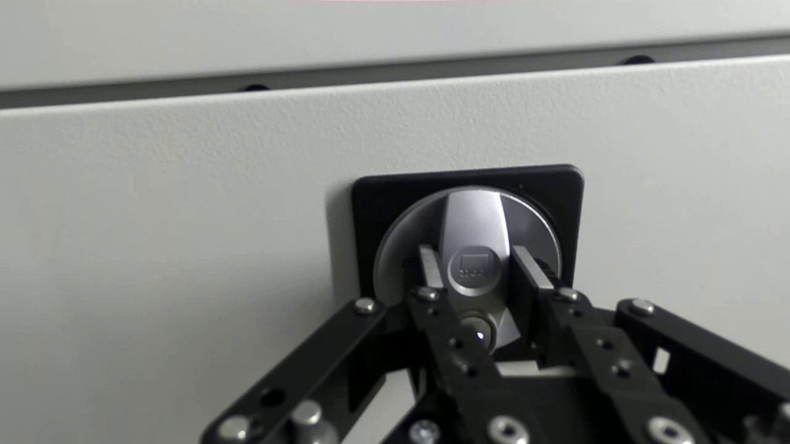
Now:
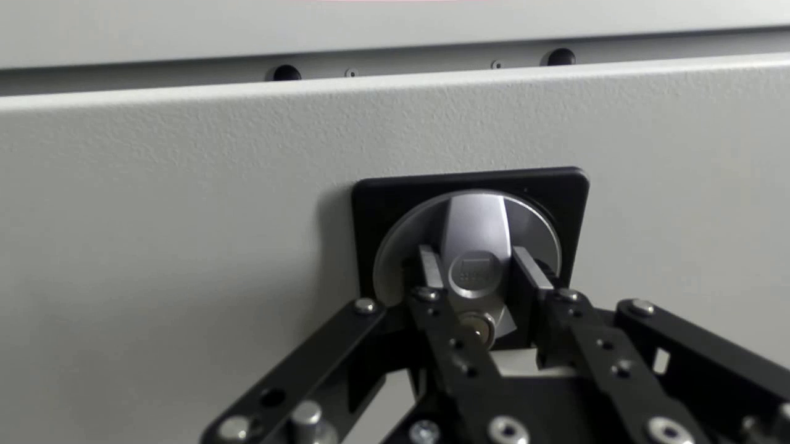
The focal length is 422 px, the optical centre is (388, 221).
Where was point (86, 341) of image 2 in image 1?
out of view
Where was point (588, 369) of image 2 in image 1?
on the gripper
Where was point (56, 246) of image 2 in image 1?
out of view
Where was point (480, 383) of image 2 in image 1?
on the gripper
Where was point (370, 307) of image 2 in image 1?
on the gripper
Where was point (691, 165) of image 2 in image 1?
out of view
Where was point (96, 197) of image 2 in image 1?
out of view
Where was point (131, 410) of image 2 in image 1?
out of view
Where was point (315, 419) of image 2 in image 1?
on the gripper
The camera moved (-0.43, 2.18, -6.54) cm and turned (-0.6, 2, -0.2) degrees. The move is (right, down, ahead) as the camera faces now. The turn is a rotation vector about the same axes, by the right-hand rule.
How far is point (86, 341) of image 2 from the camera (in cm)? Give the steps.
In image 1: out of view, so can't triangulate
Depth by eye ≈ 19.2 cm
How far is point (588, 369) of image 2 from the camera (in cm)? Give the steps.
In image 1: it moves with the camera, so can't triangulate
Depth by eye ≈ 8.9 cm
